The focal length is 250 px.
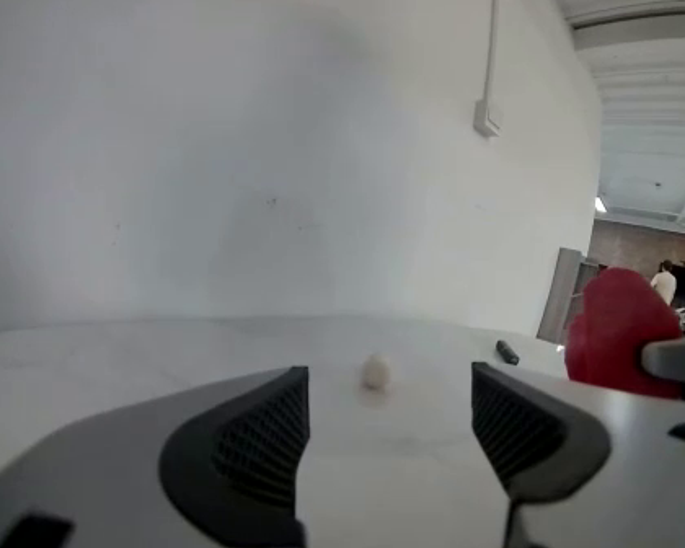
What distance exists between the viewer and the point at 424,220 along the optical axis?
1.798 feet

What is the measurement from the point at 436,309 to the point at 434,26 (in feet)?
2.46

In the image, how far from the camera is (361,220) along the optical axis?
0.48 m

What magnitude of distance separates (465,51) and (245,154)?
64.0cm

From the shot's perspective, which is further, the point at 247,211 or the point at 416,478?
the point at 247,211

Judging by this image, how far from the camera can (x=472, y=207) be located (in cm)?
61.2

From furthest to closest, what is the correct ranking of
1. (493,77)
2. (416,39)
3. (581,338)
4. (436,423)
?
(493,77) → (416,39) → (436,423) → (581,338)

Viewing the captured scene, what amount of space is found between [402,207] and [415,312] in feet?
0.88

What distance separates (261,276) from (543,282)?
1.28 meters

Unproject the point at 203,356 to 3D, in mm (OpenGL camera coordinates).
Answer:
(-184, -108, -309)

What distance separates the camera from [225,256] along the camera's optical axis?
1.292 ft

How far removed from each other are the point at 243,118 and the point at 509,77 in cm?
84.0

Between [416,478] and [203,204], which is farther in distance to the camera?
[203,204]

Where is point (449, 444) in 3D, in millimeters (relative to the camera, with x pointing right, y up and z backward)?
(103, -183, -217)

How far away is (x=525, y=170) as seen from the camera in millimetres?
700

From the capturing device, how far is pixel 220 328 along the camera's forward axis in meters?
0.38

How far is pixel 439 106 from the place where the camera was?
1.572 feet

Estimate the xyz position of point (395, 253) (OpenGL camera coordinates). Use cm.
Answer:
(11.7, 4.5, -53.5)

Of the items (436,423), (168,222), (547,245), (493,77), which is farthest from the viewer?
(547,245)

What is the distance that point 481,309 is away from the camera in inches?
29.65

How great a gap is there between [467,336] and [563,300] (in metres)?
1.02

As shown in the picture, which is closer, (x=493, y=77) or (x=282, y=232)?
(x=282, y=232)

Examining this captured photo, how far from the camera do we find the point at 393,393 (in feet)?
0.97
